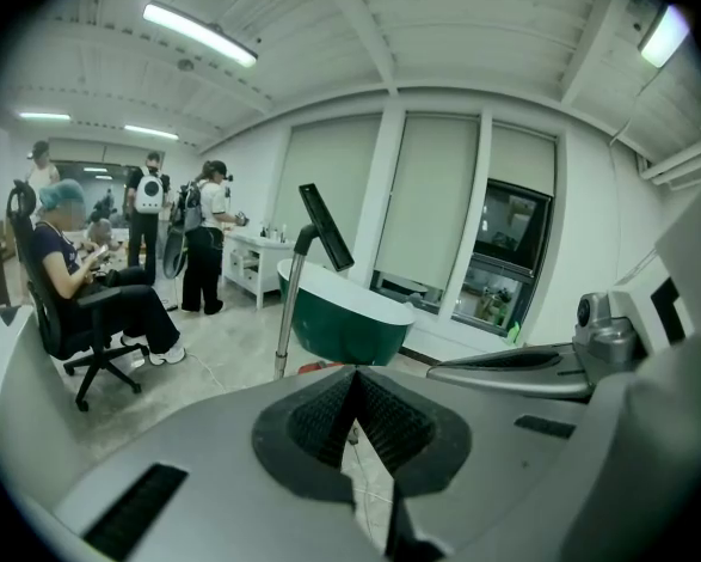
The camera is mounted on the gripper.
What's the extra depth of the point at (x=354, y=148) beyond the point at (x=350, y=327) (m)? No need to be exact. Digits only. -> 0.6
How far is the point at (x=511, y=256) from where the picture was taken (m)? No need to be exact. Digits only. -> 1.4
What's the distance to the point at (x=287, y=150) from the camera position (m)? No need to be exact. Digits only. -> 2.3
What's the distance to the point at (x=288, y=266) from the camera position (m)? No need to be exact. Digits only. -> 1.6
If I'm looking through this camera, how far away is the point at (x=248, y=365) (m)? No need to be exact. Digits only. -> 1.2
